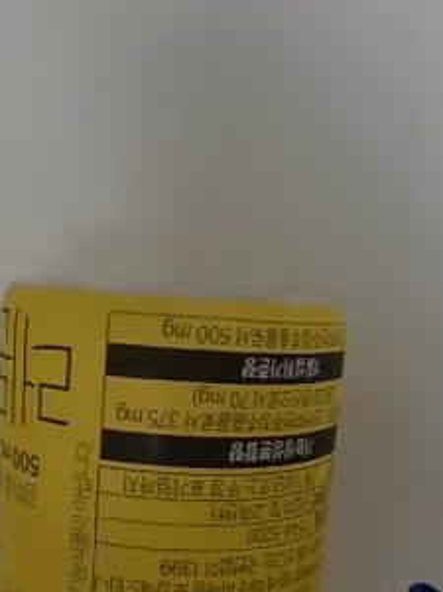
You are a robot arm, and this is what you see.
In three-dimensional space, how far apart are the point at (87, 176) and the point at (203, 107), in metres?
0.031 m
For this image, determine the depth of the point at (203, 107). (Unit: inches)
7.0 in
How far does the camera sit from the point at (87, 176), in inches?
7.3 in
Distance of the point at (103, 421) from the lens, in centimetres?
11.6 cm
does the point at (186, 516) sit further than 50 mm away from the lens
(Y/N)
Y
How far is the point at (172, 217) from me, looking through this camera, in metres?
0.180 m
